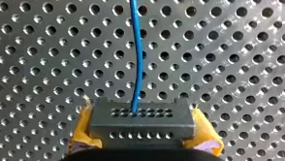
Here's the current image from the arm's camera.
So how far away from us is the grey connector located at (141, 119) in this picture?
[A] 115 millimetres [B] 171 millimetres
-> A
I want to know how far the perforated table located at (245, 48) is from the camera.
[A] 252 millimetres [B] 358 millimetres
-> A
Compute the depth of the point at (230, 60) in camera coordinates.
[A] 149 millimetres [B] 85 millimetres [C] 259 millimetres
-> C
